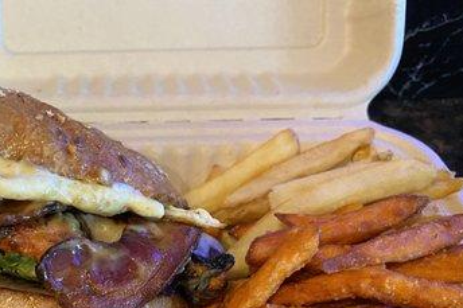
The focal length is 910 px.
length of the french fry at (335, 195): 8.0 cm.
Distance (the sweet potato fry at (381, 292), the pile of french fries at (333, 252)): 2.2 cm.
the french fry at (335, 195) width across: 1.3 cm.
